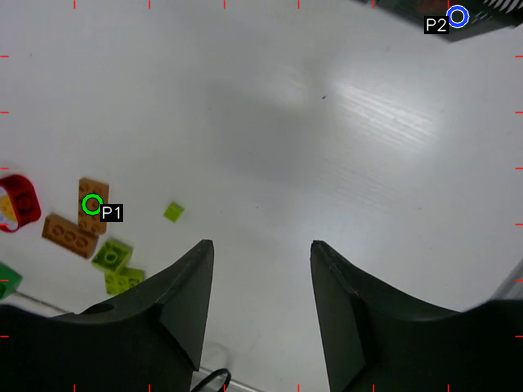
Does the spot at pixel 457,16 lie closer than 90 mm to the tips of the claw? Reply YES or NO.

NO

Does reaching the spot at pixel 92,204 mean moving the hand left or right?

left

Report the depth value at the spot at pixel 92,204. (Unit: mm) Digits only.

366

